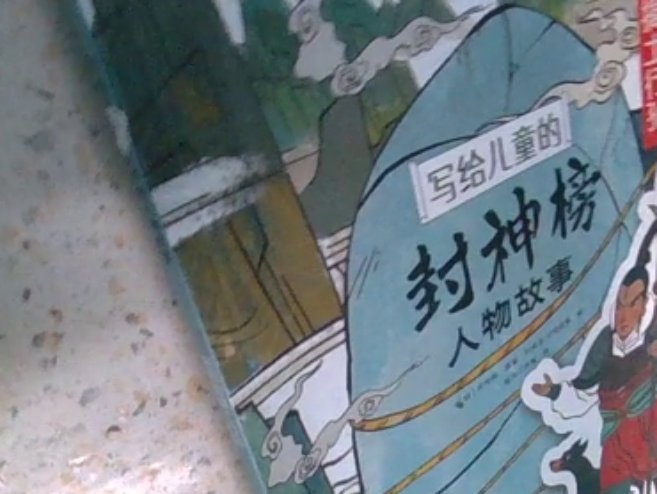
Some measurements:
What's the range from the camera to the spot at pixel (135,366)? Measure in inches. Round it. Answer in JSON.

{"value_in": 5}

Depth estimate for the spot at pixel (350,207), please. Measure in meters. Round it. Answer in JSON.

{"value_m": 0.15}

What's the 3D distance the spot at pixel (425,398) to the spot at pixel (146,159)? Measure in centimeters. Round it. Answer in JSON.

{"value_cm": 9}

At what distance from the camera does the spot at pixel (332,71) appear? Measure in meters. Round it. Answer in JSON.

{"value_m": 0.14}

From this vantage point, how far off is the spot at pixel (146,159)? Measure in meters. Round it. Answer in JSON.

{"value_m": 0.12}

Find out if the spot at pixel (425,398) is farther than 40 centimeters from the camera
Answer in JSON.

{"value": false}

